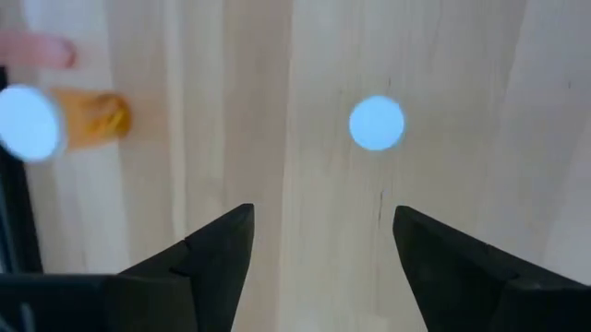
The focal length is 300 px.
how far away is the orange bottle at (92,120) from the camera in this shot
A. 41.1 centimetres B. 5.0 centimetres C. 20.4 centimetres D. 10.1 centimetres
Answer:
C
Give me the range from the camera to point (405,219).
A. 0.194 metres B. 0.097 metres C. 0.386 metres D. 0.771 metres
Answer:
B
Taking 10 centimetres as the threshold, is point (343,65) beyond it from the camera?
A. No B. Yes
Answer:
B
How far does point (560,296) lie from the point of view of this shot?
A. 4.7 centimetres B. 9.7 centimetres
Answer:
A
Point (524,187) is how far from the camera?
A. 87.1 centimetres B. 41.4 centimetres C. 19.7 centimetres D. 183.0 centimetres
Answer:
C
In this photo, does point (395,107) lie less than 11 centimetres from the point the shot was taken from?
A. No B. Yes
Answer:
A
